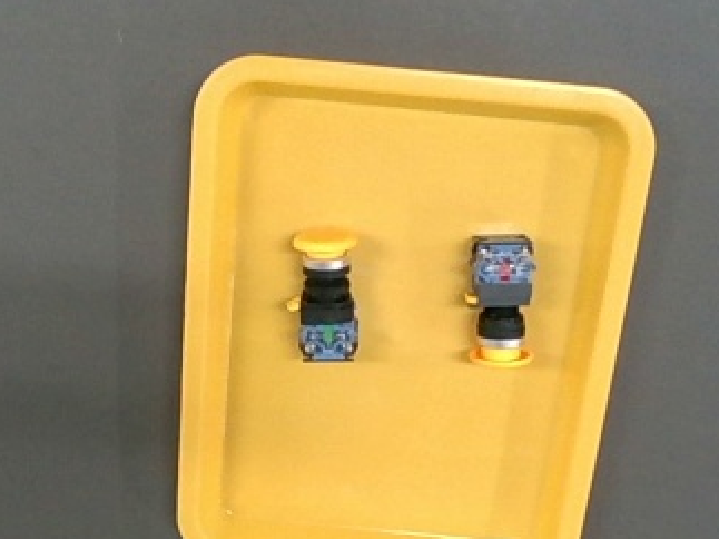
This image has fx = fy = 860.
How far away does the point at (470, 214) sit from the point where this was shot in m? Format: JSON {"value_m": 0.543}
Can you see the tray? Format: JSON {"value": true}
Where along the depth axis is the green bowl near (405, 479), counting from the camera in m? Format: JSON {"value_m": null}
Find the distance between the point at (194, 395) and the camera. Answer in m. Format: JSON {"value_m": 0.549}
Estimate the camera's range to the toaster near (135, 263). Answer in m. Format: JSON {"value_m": null}
